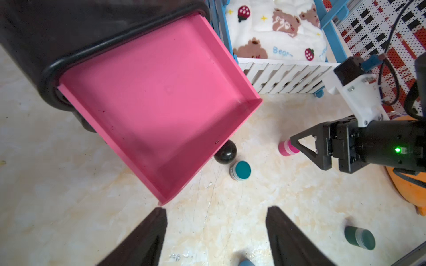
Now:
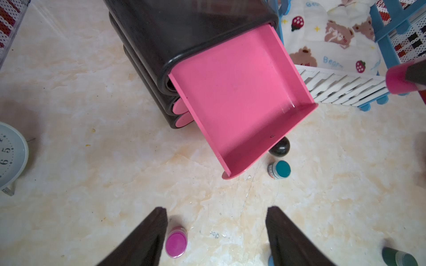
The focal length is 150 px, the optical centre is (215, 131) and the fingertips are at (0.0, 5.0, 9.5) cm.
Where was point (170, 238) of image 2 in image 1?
out of view
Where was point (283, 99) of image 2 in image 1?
[229, 97]
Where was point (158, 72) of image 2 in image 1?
[39, 85]
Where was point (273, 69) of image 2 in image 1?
[214, 66]
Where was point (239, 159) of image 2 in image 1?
[180, 174]
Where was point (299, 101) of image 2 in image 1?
[245, 98]
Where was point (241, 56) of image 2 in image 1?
[173, 54]
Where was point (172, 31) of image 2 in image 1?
[48, 28]
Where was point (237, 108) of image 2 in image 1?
[173, 114]
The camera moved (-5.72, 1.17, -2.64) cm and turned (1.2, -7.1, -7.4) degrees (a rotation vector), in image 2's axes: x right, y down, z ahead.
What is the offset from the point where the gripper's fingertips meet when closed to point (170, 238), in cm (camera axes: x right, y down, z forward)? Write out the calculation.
Match in image 1: out of view, so can't triangulate
Depth by eye ≈ 22.8 cm
Right of the camera ≈ -6.9 cm
Down from the camera ≈ 15.3 cm
Offset = (right, down, depth) − fingertips = (-6.9, 15.3, 22.8) − (0.0, 5.0, 9.5) = (-6.9, 10.3, 13.3) cm
Between the fingers? no
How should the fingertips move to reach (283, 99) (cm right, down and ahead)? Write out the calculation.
Match in image 1: (229, 97)
Lens distortion: small
Corrected for the turn = (229, 97) rotated by (-1.2, 7.1, 7.4) degrees = (252, 103)
Shift in x = 252 − 283 = -31 px
Pixels from centre = 252 − 215 = 37 px
Depth = (focal length × move right − pixels from centre × move ahead) ÷ shift = (150 × (-5.72) − 37 × (-2.64)) ÷ (-31) = (-858 − (-97.68)) ÷ (-31) = -760.32 ÷ (-31) = 24.5 cm
Right of the camera ≈ 11.1 cm
Down from the camera ≈ -4.9 cm
Offset = (right, down, depth) − fingertips = (11.1, -4.9, 24.5) − (0.0, 5.0, 9.5) = (11.1, -9.9, 15.0) cm
Between the fingers? no
